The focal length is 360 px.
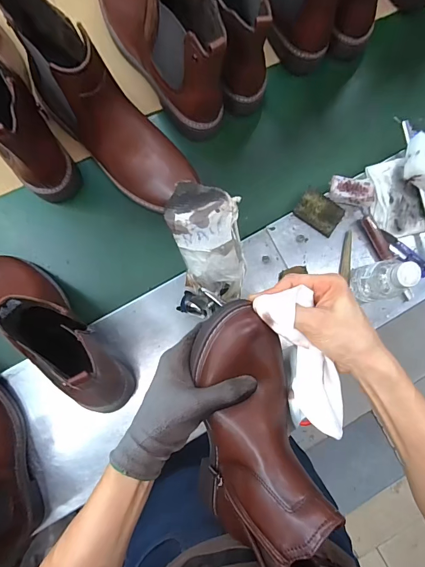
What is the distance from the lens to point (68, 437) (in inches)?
22.83

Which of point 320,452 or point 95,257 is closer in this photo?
point 95,257

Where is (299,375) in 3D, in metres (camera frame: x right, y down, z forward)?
(0.079, 0.085, 0.306)

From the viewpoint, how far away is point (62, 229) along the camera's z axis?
60.6cm

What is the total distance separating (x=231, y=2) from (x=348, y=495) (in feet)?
5.019

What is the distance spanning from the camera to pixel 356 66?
0.670 m

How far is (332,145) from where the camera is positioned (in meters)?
0.669

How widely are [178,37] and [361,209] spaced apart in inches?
12.96

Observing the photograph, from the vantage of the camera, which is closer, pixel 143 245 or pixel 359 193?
pixel 359 193

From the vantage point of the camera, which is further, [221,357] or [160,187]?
[160,187]

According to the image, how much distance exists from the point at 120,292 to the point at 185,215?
207 millimetres

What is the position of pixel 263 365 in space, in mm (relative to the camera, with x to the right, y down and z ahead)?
(49, 79, 322)

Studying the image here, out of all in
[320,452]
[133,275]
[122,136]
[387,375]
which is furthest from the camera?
[320,452]

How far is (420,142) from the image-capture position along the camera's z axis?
0.529 m

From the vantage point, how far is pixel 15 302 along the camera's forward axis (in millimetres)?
423

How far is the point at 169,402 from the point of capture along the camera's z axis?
11.92 inches

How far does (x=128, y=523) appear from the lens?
1.001ft

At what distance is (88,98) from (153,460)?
42.2 centimetres

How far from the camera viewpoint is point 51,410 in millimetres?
573

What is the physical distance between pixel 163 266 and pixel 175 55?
10.66 inches

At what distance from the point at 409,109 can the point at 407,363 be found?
99.8 cm

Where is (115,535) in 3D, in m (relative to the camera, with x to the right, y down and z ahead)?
(-0.086, 0.226, 0.298)

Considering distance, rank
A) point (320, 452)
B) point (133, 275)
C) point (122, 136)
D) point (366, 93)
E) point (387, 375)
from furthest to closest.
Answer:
point (320, 452) > point (366, 93) > point (133, 275) > point (122, 136) > point (387, 375)
